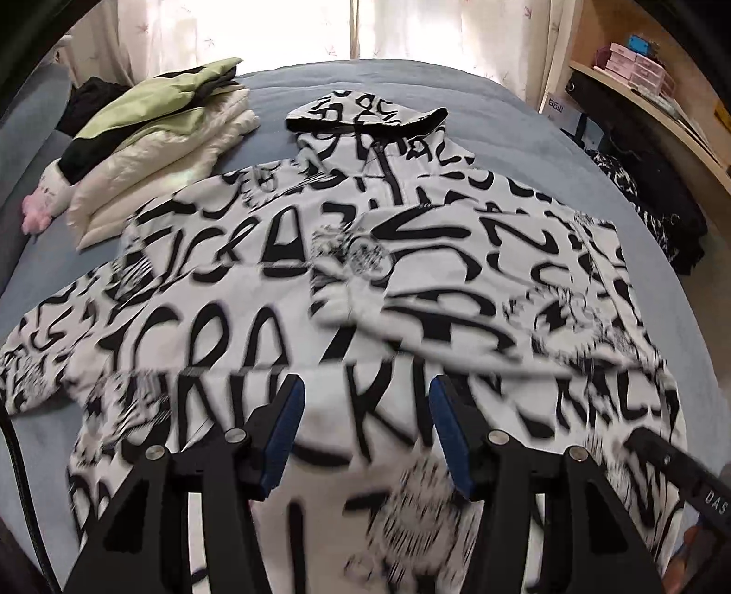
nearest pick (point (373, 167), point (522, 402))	point (522, 402)
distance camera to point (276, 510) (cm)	13.9
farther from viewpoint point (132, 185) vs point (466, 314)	point (132, 185)
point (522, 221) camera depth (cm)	31.4
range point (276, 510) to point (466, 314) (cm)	20.6
